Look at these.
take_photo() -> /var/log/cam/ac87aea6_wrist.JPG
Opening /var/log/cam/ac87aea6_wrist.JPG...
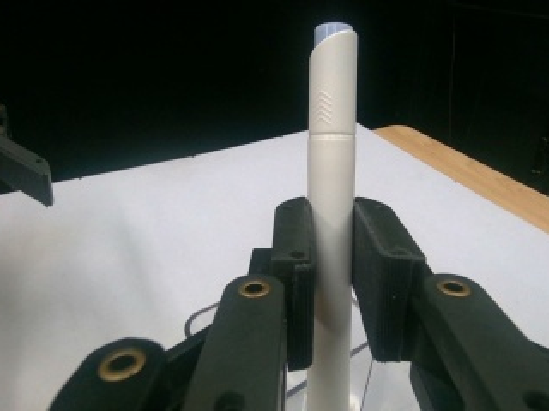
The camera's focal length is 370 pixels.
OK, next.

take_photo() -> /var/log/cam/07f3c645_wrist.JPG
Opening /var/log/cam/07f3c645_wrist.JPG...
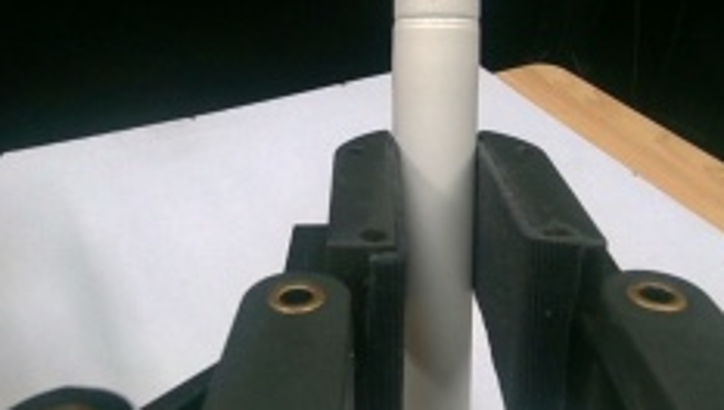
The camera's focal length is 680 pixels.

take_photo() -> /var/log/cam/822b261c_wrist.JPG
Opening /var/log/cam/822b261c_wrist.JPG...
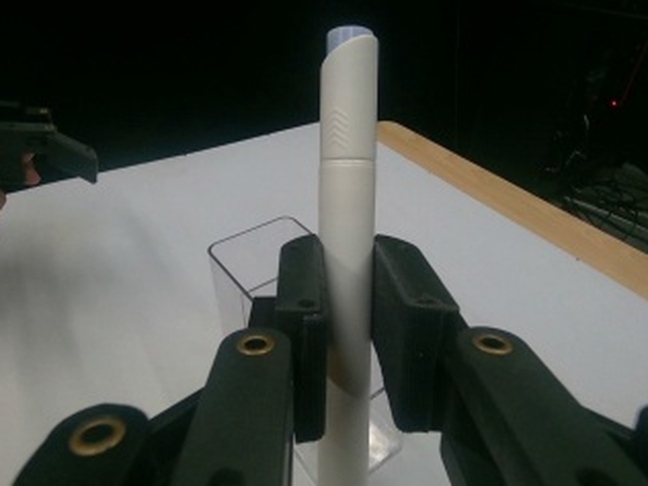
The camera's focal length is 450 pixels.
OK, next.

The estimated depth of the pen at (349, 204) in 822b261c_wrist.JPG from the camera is 86 mm.
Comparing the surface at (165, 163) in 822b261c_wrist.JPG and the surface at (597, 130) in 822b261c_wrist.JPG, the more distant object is the surface at (597, 130) in 822b261c_wrist.JPG.
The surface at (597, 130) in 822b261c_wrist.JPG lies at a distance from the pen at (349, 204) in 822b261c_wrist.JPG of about 2169 mm.
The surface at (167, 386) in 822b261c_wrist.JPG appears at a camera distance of 302 mm.
